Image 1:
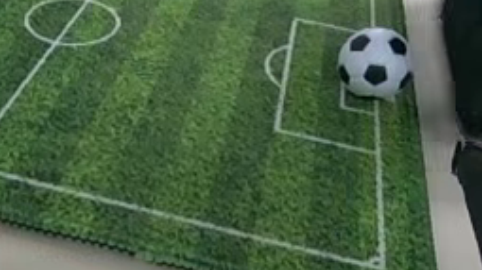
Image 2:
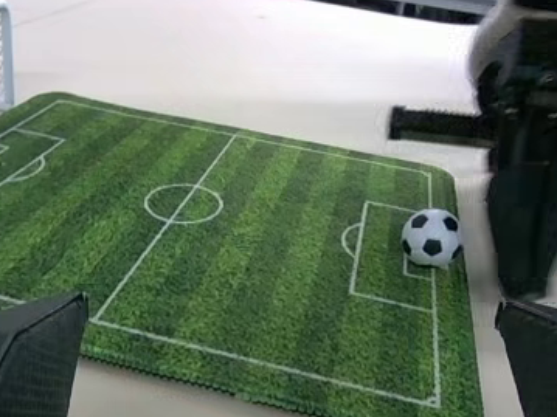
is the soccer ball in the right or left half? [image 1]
Right.
